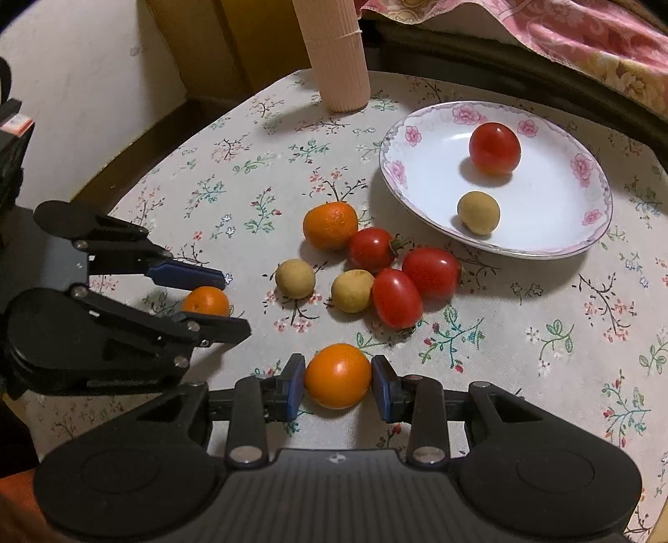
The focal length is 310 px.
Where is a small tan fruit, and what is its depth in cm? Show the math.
Pixel: (351, 289)
Opposite edges: (347, 312), (355, 269)
Apparent size = sqrt((355 - 347)^2 + (312 - 269)^2) = 44 px
True size: about 2.5 cm
Distance from the camera = focal length * true size / apparent size = 310 * 2.5 / 44 = 17.6 cm
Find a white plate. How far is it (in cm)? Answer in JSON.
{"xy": [555, 202], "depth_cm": 18.9}
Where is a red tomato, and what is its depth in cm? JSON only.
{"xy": [495, 151], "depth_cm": 19.3}
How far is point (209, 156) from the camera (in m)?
0.315
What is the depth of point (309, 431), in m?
0.158
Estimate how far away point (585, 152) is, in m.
0.177
